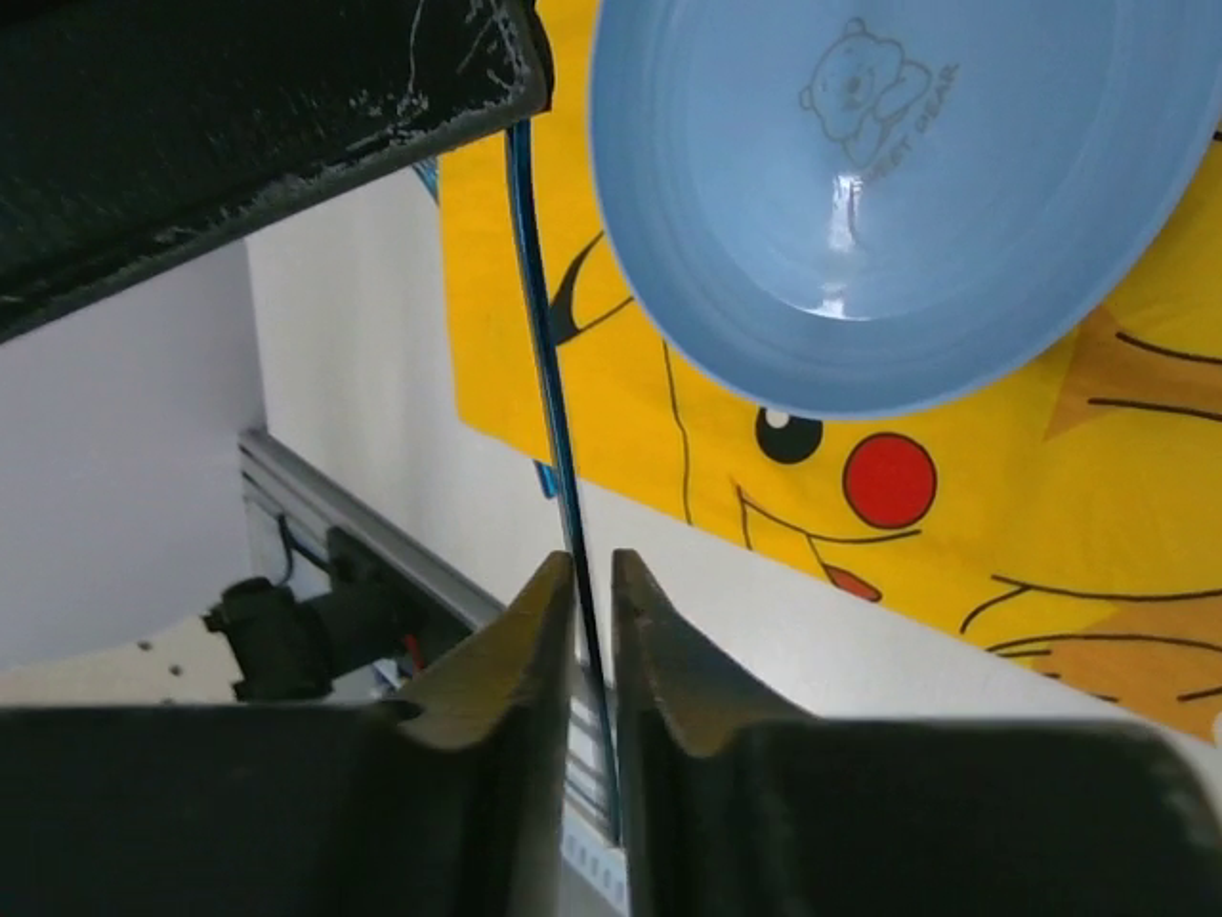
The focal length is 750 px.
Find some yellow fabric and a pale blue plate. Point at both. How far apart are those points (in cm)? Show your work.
Yellow fabric: at (1062, 549), depth ≈ 22.7 cm
Pale blue plate: at (867, 201), depth ≈ 24.1 cm
Gap in the image plane ≈ 12.4 cm
Depth gap = 24.1 - 22.7 = 1.4 cm
Distance = √(gap in the image plane² + depth gap²) = √(12.4² + 1.4²) = 12.5 cm
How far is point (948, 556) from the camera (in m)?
0.254
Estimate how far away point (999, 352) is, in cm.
20.6
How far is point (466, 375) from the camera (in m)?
0.435
